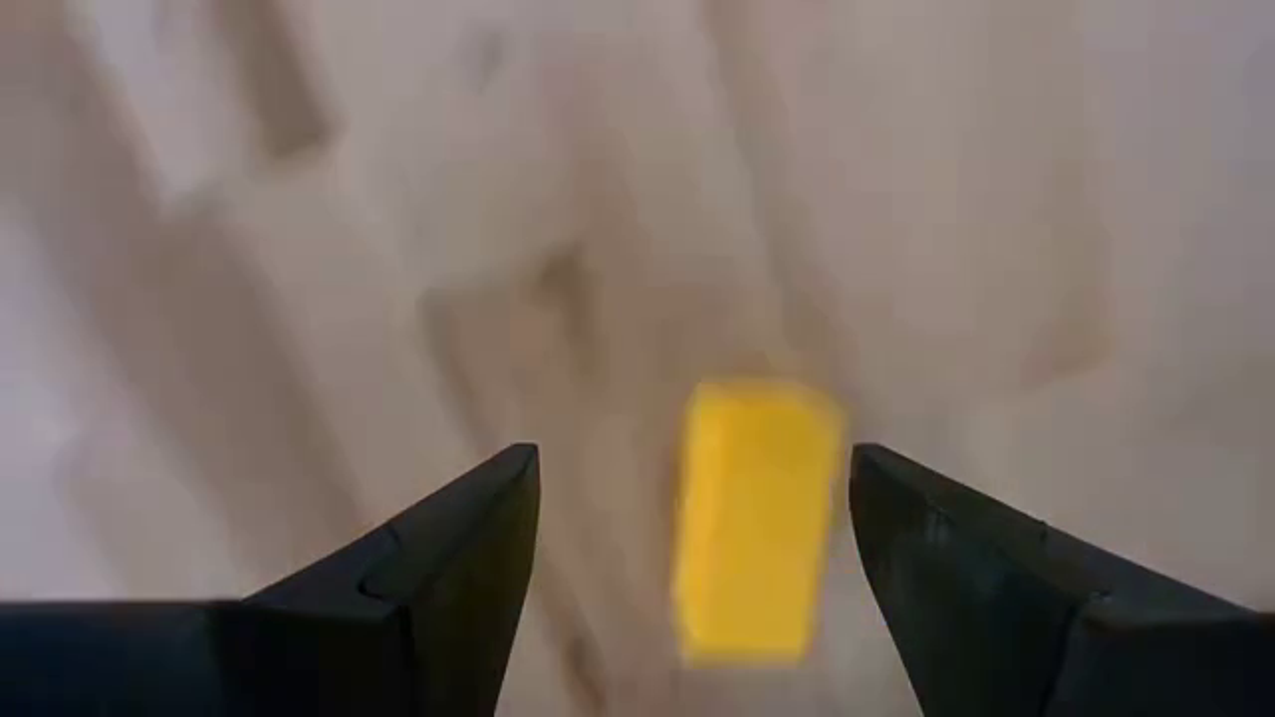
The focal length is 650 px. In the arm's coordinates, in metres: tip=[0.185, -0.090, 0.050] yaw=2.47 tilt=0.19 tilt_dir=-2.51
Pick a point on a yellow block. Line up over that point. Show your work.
Yellow block: pixel (754, 516)
Spot straight below the gripper: (668, 395)
Gap right in the picture ≈ 0.016 m
Gap up in the picture ≈ -0.020 m
Picture right, in the arm's axes = (cos(yaw), sin(yaw)) = (cos(2.47), sin(2.47)) = (-0.783, 0.622)
Picture up, in the arm's axes = (-sin(yaw), cos(yaw)) = (-0.622, -0.783)
Move = gap right · picture right + gap up · picture up = 0.016 · (-0.783, 0.622) + (-0.020) · (-0.622, -0.783) = (0.000, 0.026) m
Goal = tip + move = (0.185, -0.090) + (0.000, 0.026) = (0.185, -0.064) m
Distance to move = √(0.000² + 0.026²) = 0.026 m
Lined up before the move (within 0.02 m)? 0.026 ≥ 0.02, so no
